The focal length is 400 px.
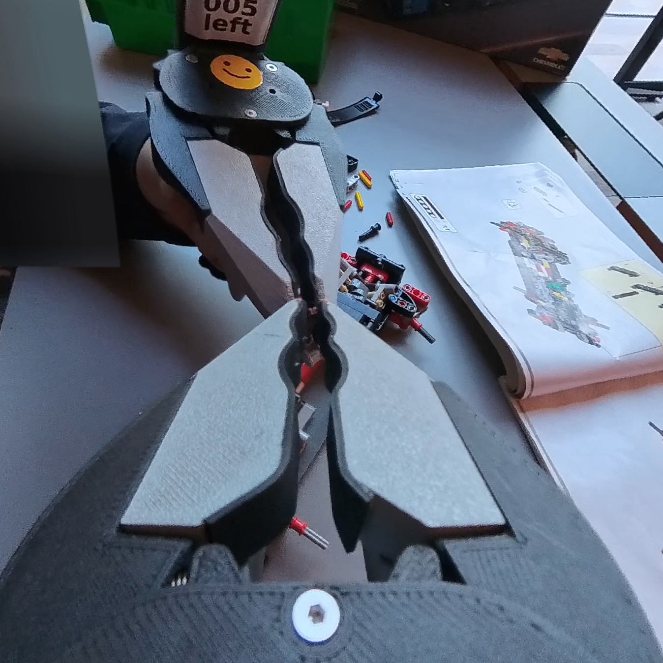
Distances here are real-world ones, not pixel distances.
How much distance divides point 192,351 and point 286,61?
41.5 cm

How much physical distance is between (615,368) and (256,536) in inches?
12.23

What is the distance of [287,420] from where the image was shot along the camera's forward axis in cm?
8.4

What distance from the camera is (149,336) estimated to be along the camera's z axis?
0.937 feet

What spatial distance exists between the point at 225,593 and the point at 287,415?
0.039 metres

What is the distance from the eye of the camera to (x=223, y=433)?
7.9 centimetres

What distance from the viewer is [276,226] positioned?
0.198m

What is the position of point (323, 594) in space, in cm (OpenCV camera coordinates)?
(-0.1, 3.5, 5.1)

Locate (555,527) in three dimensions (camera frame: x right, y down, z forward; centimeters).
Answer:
(3.6, 3.2, 6.5)

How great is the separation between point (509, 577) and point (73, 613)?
6.1cm

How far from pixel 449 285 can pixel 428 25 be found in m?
0.515

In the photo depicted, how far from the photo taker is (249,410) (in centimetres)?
8.6

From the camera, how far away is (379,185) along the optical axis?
1.381 ft

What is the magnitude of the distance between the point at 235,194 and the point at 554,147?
0.486 m

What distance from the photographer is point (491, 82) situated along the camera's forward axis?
584 millimetres

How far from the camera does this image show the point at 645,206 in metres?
0.460

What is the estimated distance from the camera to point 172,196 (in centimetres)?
21.6

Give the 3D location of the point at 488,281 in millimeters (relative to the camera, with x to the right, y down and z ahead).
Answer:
(125, -40, 329)
